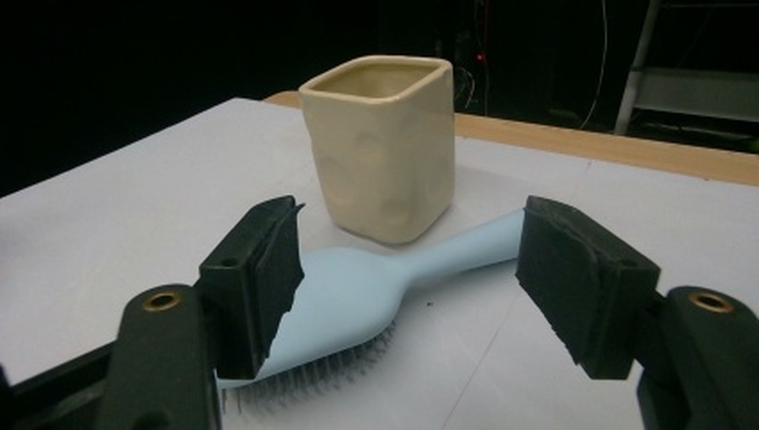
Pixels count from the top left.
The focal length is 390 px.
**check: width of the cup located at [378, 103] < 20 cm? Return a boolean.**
True

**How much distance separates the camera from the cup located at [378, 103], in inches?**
Around 8.2 in.

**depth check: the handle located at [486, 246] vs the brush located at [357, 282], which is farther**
The handle.

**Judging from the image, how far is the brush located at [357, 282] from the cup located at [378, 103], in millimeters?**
Around 95 mm.

